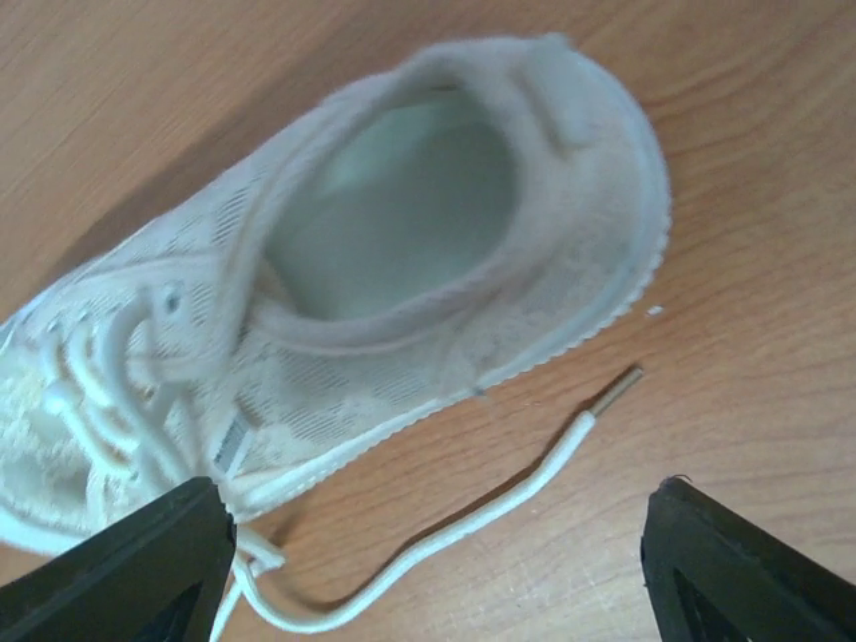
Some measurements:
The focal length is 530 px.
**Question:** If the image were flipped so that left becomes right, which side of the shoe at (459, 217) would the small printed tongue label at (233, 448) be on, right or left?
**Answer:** Right

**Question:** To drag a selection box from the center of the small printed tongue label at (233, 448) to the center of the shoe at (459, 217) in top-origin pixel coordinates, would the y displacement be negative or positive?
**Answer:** Negative

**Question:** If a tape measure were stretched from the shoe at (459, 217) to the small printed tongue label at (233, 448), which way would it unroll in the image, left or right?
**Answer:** Left

